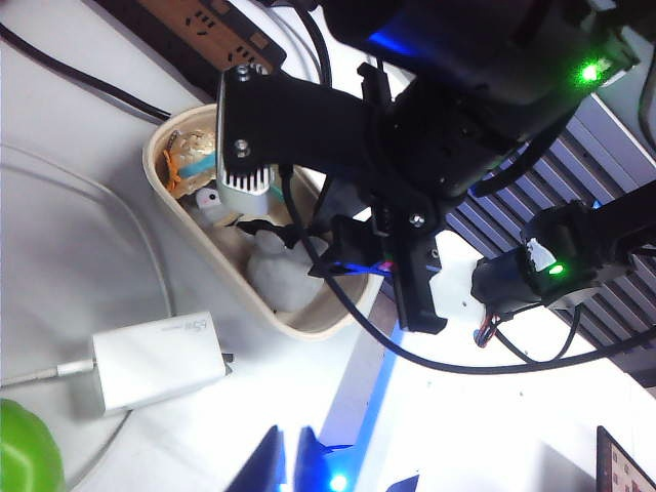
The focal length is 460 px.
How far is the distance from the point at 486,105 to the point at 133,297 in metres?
0.247

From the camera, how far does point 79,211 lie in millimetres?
309

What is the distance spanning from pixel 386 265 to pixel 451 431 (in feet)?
0.837

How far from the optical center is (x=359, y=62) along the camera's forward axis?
563 mm

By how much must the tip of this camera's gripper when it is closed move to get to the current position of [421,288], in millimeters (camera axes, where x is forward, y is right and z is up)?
(115, 48, 19)

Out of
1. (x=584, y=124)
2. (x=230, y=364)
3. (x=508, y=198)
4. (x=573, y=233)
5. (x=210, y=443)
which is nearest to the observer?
(x=210, y=443)

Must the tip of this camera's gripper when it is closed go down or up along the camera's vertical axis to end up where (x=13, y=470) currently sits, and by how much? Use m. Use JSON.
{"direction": "down", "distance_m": 0.052}

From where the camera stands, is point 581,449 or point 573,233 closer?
point 573,233

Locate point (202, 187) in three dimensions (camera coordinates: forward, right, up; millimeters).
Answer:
(314, -91, 41)

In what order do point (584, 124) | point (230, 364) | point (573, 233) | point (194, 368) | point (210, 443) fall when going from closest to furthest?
point (194, 368)
point (210, 443)
point (230, 364)
point (573, 233)
point (584, 124)

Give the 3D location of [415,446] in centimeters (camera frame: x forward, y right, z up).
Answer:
(38.4, 6.5, -16.4)

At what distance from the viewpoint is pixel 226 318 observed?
33.7cm

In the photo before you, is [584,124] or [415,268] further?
[584,124]

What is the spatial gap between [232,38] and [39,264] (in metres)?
0.240

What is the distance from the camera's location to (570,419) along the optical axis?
20.42 inches

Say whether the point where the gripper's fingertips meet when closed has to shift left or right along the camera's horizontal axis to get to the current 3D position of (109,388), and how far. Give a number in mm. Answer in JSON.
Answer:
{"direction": "left", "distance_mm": 112}

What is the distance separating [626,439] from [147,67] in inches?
26.03

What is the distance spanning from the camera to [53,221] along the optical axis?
0.297 metres

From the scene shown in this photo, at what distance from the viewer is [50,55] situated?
1.114 feet

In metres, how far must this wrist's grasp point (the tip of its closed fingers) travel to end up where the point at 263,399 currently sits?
0.249

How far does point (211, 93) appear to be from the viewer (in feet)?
1.324

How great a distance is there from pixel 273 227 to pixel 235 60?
16.8cm

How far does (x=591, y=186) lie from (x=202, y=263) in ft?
2.745

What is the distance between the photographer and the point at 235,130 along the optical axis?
0.196 m

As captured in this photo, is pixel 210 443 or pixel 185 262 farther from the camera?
pixel 185 262

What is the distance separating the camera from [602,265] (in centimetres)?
38.2

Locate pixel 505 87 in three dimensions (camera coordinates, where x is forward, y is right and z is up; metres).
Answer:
(0.157, 0.057, 0.054)
